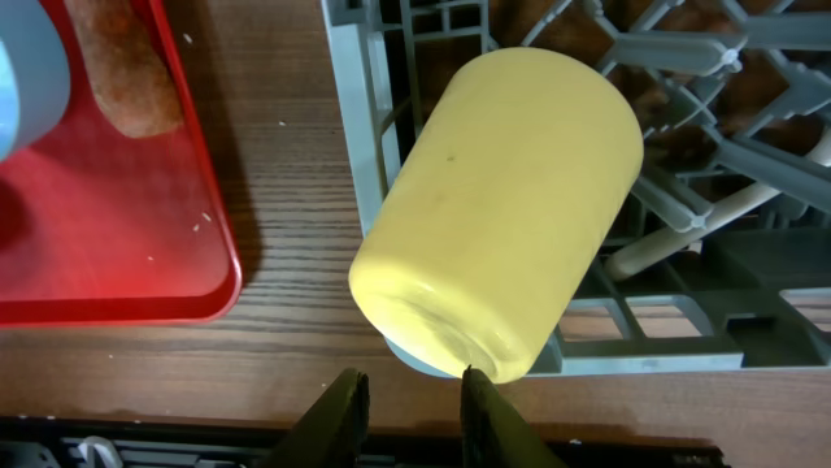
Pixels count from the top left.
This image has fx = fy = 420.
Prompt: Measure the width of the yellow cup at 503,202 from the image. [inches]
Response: 2.4 in

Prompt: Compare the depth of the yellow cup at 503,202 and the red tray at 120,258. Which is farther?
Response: The red tray

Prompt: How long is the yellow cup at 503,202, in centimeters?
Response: 9.9 cm

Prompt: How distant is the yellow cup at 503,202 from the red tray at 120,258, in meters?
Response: 0.287 m

